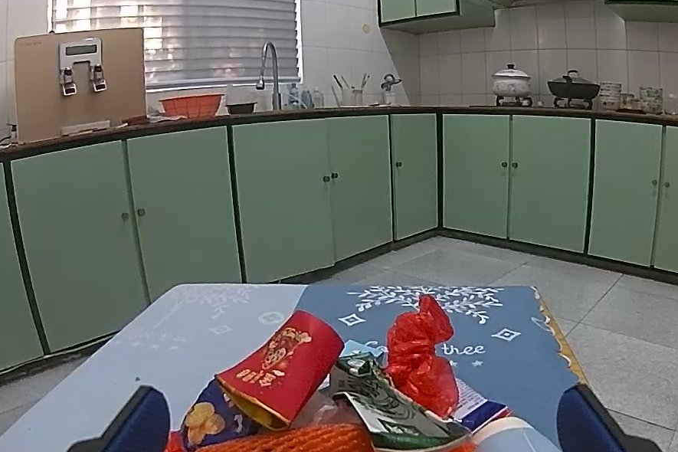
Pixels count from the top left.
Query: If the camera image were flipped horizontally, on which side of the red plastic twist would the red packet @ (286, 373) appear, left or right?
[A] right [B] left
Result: [A]
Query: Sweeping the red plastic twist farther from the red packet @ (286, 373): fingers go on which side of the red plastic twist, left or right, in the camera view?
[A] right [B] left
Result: [B]
